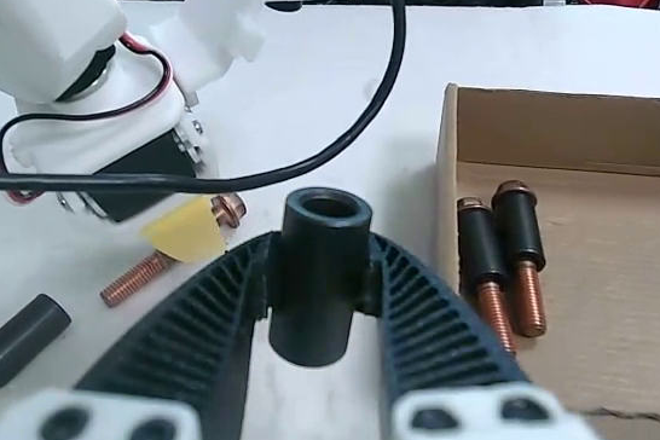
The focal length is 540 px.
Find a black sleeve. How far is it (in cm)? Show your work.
Location: (320, 287)
Endpoints: (323, 187), (323, 366)
Span in pixels = 366 − 187 = 179 px
Real span ≈ 4.5 cm
Distance = focal length × real span ÷ span in pixels = 540 × 4.5 ÷ 179 = 13.6 cm
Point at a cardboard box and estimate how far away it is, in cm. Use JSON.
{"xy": [617, 128], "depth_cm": 28.8}
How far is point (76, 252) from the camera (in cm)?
27.3
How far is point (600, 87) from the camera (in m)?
0.393
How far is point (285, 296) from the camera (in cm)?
13.1
